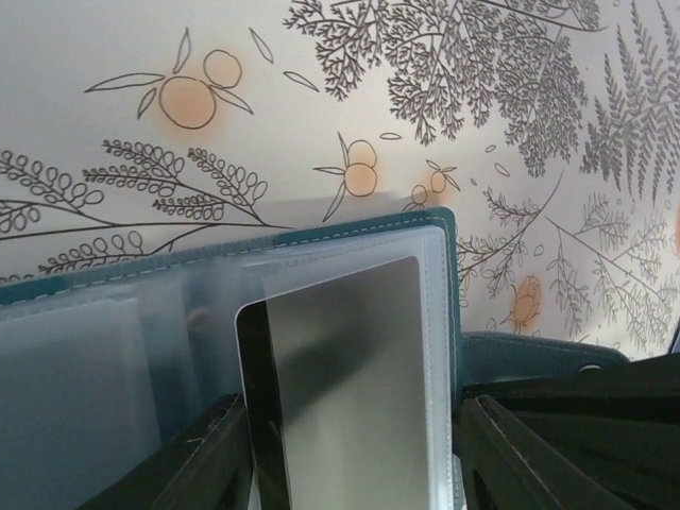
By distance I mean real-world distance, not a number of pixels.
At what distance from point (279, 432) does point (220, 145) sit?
6.3cm

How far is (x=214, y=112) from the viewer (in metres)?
0.099

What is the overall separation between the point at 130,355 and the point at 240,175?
0.044 m

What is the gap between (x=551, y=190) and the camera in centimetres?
17.9

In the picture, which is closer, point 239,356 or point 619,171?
point 239,356

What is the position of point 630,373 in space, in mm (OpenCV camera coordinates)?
(82, 33, 127)

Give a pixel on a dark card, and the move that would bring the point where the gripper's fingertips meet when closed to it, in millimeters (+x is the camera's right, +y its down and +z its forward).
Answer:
[344, 360], offset (-3, -9, 13)

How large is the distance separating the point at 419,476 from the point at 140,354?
85 mm

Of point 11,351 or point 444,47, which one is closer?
point 11,351

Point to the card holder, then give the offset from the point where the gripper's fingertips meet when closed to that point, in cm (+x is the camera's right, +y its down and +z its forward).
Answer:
[218,255], offset (-3.0, -3.4, 0.4)

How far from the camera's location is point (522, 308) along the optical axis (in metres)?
0.173

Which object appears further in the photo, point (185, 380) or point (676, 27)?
point (676, 27)

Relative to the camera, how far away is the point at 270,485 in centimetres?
9.8

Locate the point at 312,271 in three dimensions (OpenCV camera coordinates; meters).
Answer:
(-0.006, 0.004, 0.102)

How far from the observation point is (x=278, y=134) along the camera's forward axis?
108mm

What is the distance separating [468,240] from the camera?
0.151 m

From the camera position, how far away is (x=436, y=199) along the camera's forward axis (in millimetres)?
141

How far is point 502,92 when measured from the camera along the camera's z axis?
0.156 meters

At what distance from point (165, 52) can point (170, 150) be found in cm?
1.9
